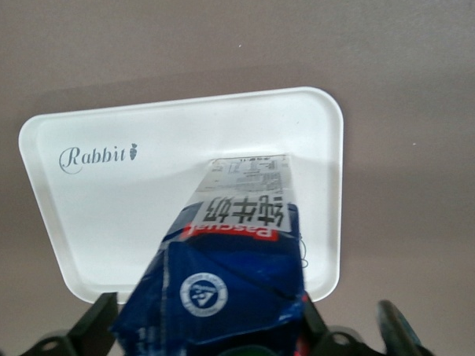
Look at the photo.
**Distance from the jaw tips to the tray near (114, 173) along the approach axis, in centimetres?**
About 14.7 centimetres, forward only.

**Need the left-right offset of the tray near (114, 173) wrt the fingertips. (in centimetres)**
Approximately 9.8 centimetres left.

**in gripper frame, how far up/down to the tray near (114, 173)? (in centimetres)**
It's 5.7 centimetres up in the gripper's frame.

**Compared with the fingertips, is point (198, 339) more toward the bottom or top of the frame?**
Point (198, 339) is nearer the bottom of the frame than the fingertips.

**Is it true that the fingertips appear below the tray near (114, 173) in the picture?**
Yes.

